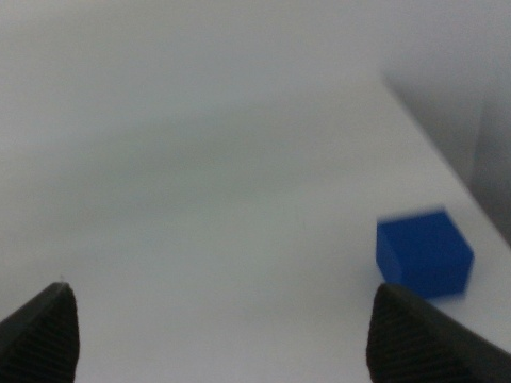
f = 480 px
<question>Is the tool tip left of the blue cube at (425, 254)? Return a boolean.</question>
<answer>True</answer>
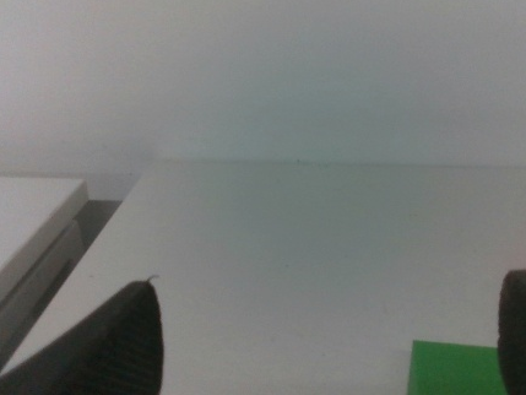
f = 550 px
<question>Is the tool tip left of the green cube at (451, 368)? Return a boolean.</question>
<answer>True</answer>
